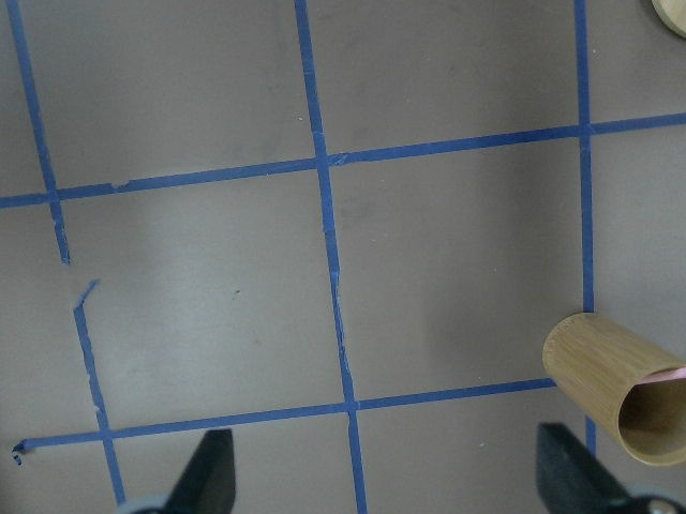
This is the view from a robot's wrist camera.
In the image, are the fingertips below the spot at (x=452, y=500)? no
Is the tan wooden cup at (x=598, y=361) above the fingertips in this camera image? yes
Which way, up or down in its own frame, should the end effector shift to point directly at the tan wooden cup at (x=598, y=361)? down
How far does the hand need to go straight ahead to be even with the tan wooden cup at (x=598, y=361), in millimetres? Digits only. 235
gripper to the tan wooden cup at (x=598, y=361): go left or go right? right
